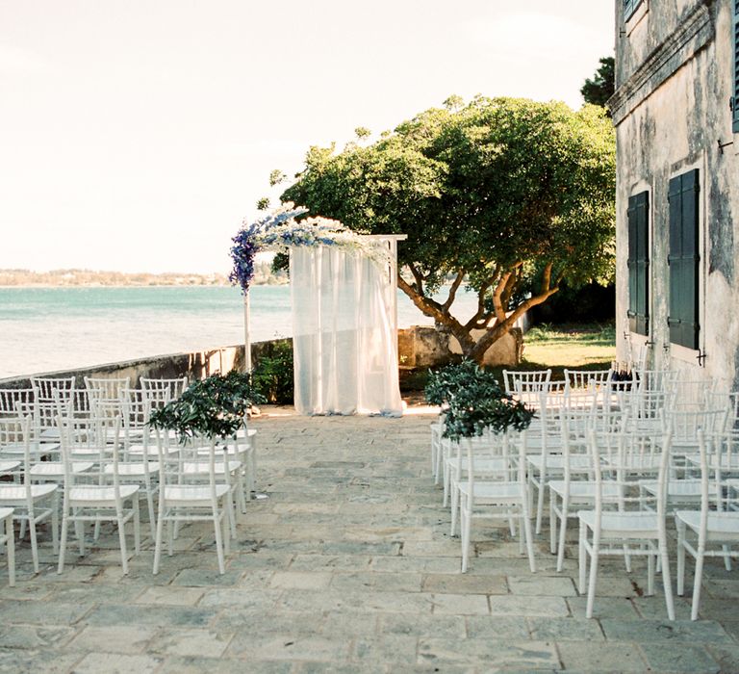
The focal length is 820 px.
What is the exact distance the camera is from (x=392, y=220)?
11484 millimetres

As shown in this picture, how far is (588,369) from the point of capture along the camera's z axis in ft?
47.7

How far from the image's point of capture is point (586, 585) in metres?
4.25

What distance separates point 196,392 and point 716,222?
4.25 m

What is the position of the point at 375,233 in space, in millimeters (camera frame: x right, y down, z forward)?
(89, -1469, 11617)

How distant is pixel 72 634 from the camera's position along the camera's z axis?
3.69m

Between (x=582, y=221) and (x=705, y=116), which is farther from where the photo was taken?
(x=582, y=221)

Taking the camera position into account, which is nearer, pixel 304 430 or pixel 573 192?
pixel 304 430

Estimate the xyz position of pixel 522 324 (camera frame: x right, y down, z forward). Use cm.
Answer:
(433, -37, 2308)

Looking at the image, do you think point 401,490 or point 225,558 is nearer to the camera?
point 225,558

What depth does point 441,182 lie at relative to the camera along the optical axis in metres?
11.7

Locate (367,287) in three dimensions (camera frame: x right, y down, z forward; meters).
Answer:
(-0.03, -0.63, 10.42)

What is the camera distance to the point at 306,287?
34.3ft

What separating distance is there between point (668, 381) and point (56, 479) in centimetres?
446

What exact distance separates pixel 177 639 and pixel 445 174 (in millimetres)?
9214

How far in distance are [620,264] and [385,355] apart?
10.1 ft

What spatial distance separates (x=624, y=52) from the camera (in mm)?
9352

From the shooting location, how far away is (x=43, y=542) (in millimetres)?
5195

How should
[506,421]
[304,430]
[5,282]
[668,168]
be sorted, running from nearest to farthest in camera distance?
[506,421]
[668,168]
[304,430]
[5,282]

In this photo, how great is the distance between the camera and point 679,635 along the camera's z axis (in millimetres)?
3557

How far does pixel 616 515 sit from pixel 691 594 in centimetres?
57

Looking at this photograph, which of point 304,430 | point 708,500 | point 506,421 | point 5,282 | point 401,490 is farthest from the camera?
point 5,282

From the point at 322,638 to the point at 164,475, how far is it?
4.83 feet
